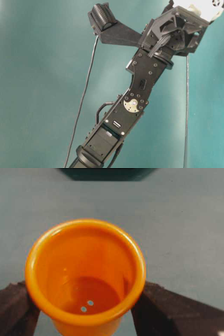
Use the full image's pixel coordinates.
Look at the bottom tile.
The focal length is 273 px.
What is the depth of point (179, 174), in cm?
21.8
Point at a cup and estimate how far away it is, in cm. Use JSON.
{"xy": [86, 275], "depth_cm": 15.9}
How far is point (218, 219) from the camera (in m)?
0.203
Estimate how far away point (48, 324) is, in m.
0.177
